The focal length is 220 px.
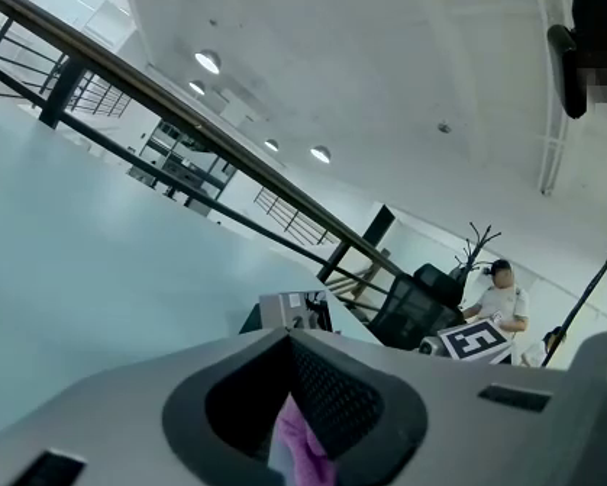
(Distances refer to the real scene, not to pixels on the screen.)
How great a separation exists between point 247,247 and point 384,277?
4569 millimetres

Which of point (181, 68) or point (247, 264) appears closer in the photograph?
point (247, 264)

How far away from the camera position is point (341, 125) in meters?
4.294

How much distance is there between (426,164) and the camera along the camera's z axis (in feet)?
12.766

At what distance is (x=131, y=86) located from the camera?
0.429 m

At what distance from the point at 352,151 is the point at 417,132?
1788 millimetres

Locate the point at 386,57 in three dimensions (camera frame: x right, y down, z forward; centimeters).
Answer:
(120.3, -254.2, 230.7)

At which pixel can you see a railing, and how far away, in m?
(120, 89), 0.424 m

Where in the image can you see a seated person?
[499, 298]

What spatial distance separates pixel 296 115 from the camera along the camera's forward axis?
4.739 m

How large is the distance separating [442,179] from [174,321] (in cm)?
485.4

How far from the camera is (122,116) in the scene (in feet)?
14.265

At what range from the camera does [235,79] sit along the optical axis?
13.831 feet

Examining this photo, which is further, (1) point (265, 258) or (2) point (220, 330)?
(1) point (265, 258)

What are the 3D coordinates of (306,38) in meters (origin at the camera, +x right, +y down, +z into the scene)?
(0.085, -3.172, 2.542)

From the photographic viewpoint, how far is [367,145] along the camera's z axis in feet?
14.795

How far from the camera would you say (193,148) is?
6.276 meters

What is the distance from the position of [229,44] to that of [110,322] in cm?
503.7

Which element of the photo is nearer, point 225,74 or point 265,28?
point 265,28
